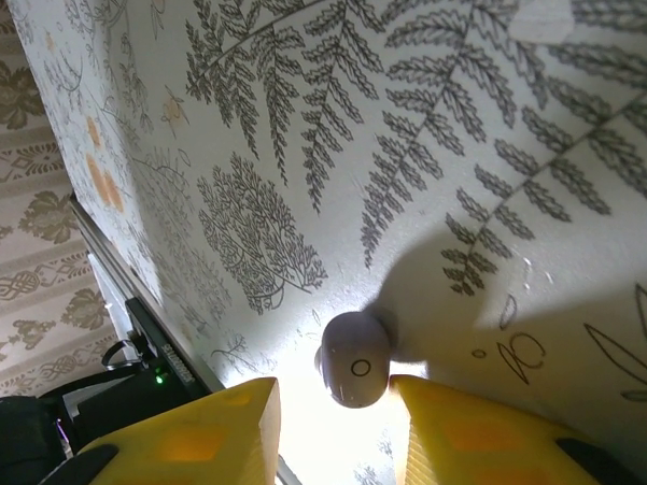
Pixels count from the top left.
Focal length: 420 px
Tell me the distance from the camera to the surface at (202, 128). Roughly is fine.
13 cm
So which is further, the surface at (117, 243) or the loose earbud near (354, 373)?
the surface at (117, 243)
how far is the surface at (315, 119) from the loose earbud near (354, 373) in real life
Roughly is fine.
5 cm
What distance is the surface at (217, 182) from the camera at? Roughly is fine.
14 cm
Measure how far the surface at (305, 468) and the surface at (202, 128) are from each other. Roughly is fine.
14 cm
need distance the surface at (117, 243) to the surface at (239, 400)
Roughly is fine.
29 cm
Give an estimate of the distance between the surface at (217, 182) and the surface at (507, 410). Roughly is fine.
10 cm
